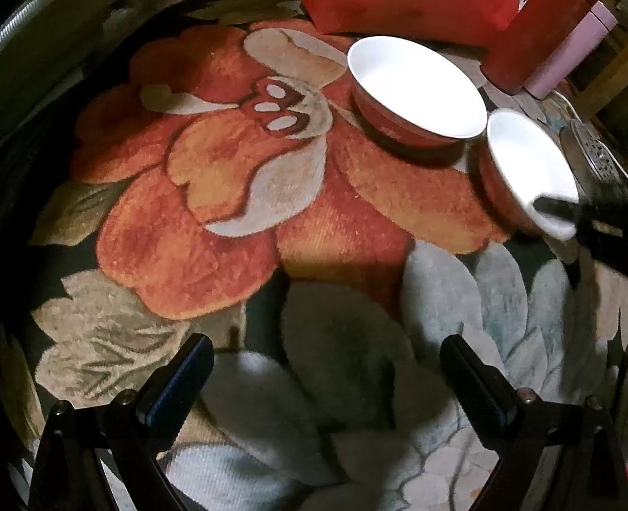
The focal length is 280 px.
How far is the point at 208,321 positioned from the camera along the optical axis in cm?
14.4

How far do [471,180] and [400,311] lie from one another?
5.03 inches

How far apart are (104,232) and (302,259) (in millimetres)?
133

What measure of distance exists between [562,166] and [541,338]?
15.3cm

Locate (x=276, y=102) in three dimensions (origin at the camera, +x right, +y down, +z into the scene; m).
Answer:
(-0.030, -0.116, 0.191)

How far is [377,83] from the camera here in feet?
0.615

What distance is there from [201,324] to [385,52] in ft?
0.757

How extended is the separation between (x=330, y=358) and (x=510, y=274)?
15.3cm

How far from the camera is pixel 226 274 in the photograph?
15.2 centimetres

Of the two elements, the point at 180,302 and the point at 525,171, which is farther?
the point at 525,171

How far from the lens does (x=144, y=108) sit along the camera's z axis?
0.573 ft

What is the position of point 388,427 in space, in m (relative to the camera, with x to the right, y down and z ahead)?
(0.043, 0.102, 0.139)

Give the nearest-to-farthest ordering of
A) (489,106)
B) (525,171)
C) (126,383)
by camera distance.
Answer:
(126,383) → (525,171) → (489,106)

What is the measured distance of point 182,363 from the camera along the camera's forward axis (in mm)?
85

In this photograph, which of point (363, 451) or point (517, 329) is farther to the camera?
point (517, 329)

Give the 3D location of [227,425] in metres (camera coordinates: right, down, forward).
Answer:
(-0.049, 0.092, 0.128)

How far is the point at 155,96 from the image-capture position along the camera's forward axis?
0.588 ft

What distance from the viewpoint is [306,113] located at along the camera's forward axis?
0.191 metres

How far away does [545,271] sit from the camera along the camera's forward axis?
187 millimetres

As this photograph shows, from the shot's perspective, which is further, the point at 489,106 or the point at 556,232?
the point at 489,106

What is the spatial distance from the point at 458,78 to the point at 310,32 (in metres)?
0.162

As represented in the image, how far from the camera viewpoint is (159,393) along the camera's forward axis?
0.069 m

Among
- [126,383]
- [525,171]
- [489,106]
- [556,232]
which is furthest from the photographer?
[489,106]
